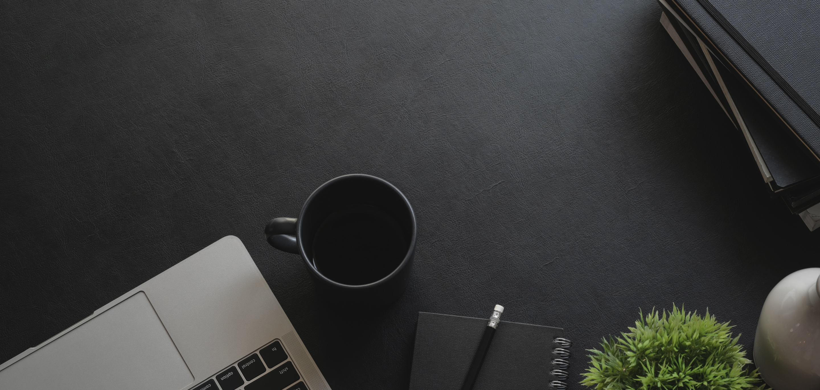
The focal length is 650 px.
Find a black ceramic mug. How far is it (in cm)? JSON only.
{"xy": [352, 240], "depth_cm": 49.5}
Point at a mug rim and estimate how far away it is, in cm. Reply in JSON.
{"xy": [356, 286], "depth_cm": 43.6}
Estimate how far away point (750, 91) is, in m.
0.53
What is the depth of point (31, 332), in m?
0.54
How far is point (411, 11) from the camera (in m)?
0.63
